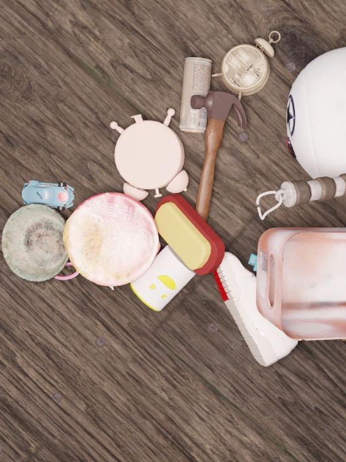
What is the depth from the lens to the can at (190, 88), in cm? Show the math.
Edge pixels: (198, 57), (192, 132)
True span across the view ≈ 14.5 cm
Apparent span = sqrt((198 - 192)^2 + (132 - 57)^2) = 75 px
Focal length ≈ 590 px
Depth = focal length * true span / apparent span = 590 * 14.5 / 75 = 114.1 cm
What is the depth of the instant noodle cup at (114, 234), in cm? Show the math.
Edge pixels: (63, 240), (159, 240)
True span across the view ≈ 18.8 cm
Apparent span = 159 - 63 = 96 px
Depth = focal length * true span / apparent span = 590 * 18.8 / 96 = 115.5 cm
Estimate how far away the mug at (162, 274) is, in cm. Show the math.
Edge pixels: (181, 260), (141, 301)
True span across the view ≈ 11.2 cm
Apparent span = sqrt((181 - 141)^2 + (301 - 260)^2) = 57 px
Depth = focal length * true span / apparent span = 590 * 11.2 / 57 = 115.9 cm
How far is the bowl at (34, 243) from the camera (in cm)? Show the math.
Edge pixels: (34, 204), (34, 282)
True span across the view ≈ 15.8 cm
Apparent span = 282 - 204 = 78 px
Depth = focal length * true span / apparent span = 590 * 15.8 / 78 = 119.5 cm
